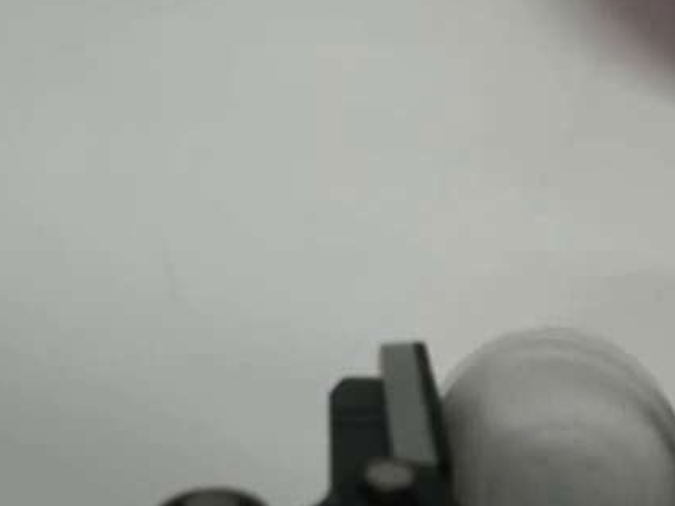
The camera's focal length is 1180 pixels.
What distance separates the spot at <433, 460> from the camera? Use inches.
The depth is 5.2 in.
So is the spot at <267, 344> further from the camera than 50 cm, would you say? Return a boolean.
False
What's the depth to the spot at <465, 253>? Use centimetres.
24.3 cm from the camera.
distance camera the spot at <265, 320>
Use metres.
Estimated at 0.252 m.
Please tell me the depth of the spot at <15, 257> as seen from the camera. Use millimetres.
That's 279 mm.
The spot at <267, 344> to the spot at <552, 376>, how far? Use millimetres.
Close to 106 mm.
